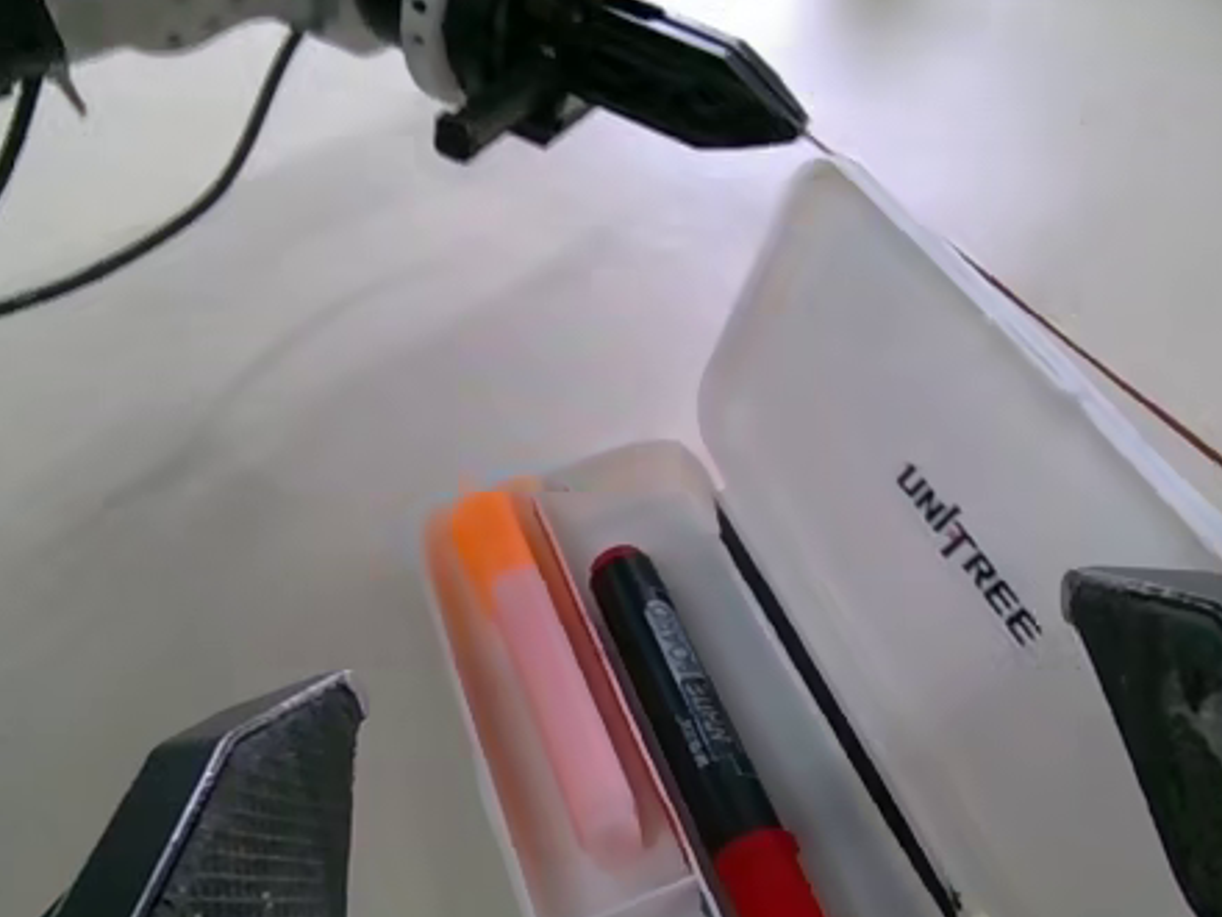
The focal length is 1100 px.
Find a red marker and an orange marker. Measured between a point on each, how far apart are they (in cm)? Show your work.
Red marker: pixel (709, 762), depth ≈ 24.8 cm
Orange marker: pixel (529, 668), depth ≈ 26.4 cm
Offset across the image ≈ 4.7 cm
Depth offset = 26.4 − 24.8 = 1.6 cm
Distance = √(offset across the image² + depth offset²) = √(4.7² + 1.6²) = 5.0 cm
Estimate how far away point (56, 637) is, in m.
0.311
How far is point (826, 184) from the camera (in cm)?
26.0
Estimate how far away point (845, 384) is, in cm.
26.5
